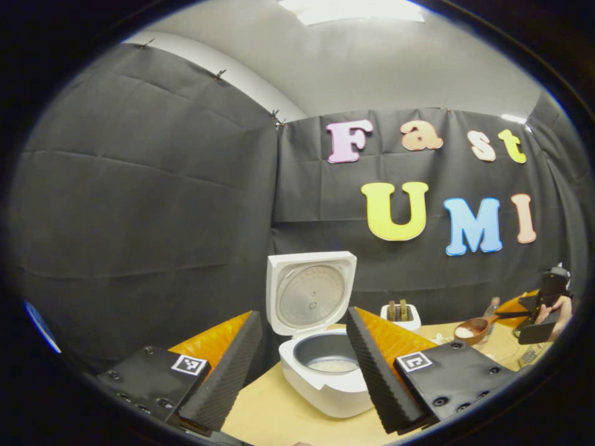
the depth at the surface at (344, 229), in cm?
100.7
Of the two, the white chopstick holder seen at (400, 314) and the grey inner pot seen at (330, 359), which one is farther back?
white chopstick holder
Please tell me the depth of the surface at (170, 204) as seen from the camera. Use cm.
63.3
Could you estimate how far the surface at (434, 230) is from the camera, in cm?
80.9
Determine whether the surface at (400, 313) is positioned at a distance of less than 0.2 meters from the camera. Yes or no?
No
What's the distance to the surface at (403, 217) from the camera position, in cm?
88.7
